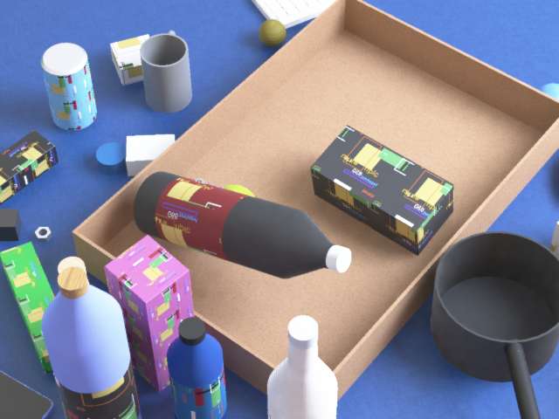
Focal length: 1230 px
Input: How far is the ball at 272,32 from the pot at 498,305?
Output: approx. 0.6 m
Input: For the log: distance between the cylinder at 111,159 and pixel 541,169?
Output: approx. 0.6 m
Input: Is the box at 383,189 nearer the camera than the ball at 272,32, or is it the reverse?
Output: the box
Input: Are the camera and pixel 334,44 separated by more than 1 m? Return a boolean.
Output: true
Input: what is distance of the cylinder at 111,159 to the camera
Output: approx. 1.8 m
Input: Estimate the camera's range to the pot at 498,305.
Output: approx. 1.6 m
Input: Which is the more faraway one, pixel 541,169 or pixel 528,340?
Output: pixel 541,169
